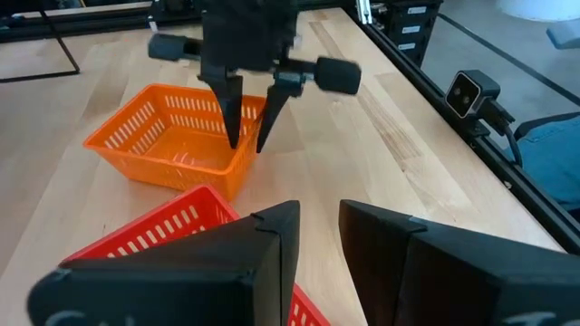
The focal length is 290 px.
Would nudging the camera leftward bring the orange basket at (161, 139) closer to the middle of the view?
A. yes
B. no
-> A
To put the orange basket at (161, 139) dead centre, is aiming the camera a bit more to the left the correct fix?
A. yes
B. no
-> A
